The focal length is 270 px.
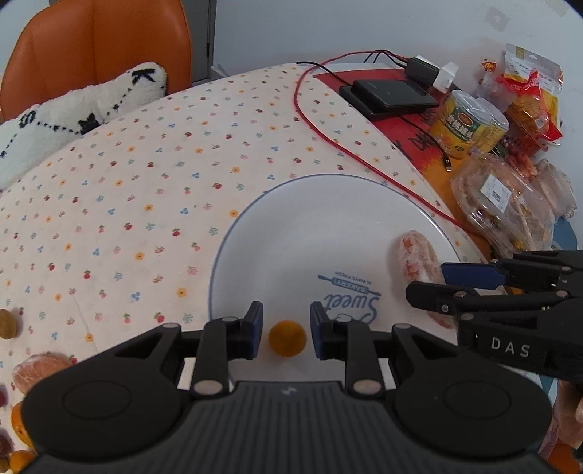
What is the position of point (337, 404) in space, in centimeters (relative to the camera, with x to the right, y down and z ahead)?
(1.1, 3.7, 5.4)

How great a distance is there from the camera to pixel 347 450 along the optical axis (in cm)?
4.0

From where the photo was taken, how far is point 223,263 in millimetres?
169

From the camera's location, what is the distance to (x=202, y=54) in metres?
1.300

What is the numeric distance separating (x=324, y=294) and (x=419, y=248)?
0.081 m

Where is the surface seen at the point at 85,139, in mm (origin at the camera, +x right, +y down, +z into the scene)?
(-245, -127, 243)

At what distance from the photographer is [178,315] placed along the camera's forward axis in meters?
0.183

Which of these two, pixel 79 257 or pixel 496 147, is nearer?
pixel 79 257

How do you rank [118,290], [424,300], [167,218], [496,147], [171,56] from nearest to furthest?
[424,300], [118,290], [167,218], [171,56], [496,147]

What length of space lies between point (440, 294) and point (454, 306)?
1.8cm

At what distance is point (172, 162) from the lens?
0.245 meters

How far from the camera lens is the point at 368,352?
0.078m

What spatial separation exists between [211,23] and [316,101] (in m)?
1.429

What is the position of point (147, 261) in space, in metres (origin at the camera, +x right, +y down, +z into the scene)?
(-0.112, 0.015, 0.197)

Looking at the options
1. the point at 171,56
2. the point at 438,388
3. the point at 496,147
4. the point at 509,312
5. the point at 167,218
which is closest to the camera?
the point at 438,388

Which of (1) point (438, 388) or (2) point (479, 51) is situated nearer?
(1) point (438, 388)

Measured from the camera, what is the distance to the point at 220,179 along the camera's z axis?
0.243 metres

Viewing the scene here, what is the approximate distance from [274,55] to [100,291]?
1.202 m

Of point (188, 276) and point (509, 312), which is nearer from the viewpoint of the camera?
point (509, 312)

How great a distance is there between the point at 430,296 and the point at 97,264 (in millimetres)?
251

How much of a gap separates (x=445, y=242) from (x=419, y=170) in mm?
138

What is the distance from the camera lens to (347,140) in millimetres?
301

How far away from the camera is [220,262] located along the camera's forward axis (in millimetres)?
168
